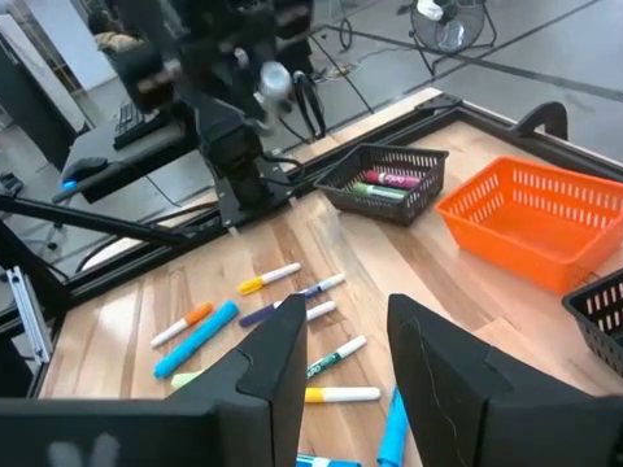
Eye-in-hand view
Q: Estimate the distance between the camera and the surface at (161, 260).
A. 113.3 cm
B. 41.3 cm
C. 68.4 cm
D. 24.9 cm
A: C
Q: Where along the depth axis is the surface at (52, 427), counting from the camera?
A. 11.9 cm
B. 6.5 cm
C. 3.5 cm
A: C
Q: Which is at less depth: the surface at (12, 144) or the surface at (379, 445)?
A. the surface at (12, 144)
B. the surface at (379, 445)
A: B
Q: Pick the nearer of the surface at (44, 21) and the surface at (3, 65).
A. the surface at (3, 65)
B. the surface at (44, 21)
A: A
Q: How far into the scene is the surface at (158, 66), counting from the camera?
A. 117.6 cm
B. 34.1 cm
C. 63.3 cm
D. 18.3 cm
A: B
